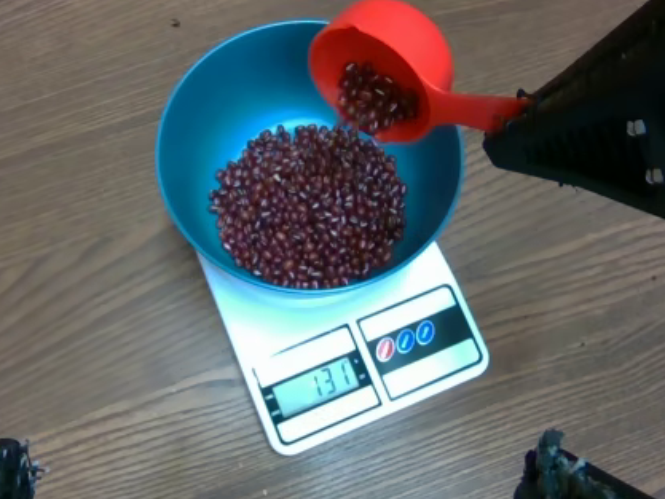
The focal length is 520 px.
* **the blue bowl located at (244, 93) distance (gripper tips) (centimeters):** 28.4
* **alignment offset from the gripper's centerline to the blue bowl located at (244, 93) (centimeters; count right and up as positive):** [-2.6, 3.8]
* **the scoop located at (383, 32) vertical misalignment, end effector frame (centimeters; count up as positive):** 7.3
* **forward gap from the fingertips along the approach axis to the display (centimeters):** 19.9
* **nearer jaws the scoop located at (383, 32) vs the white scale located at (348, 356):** scoop
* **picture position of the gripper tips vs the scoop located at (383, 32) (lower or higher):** lower
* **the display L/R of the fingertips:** right
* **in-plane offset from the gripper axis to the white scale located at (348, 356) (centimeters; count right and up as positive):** [4.1, -11.4]
